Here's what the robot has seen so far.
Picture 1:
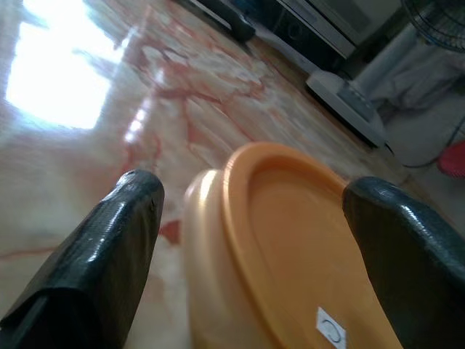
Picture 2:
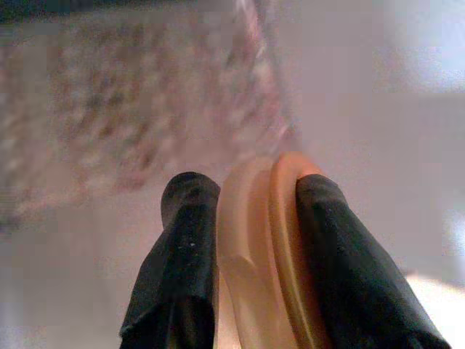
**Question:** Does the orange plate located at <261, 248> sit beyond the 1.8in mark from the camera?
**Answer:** yes

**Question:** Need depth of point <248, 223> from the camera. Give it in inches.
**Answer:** Its depth is about 2.8in.

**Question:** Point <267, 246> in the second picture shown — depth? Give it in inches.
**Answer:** About 2.7in.

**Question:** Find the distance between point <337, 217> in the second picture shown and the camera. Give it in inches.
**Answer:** 2.6in or so.

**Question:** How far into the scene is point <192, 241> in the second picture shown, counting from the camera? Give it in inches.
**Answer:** 2.4in.

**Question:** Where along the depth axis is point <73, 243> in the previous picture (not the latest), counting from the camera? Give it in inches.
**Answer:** Around 2.4in.

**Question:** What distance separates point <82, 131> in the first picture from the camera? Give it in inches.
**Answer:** 6.2in or so.

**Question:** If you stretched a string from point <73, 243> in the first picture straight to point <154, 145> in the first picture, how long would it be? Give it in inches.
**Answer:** 5.3in or so.

